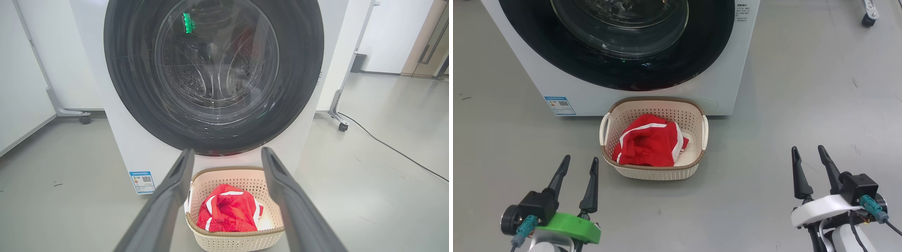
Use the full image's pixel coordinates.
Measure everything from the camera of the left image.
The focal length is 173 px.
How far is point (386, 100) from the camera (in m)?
1.668
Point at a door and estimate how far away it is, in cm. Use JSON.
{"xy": [214, 76], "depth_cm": 45.3}
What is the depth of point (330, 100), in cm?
116.6
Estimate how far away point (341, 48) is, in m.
0.979
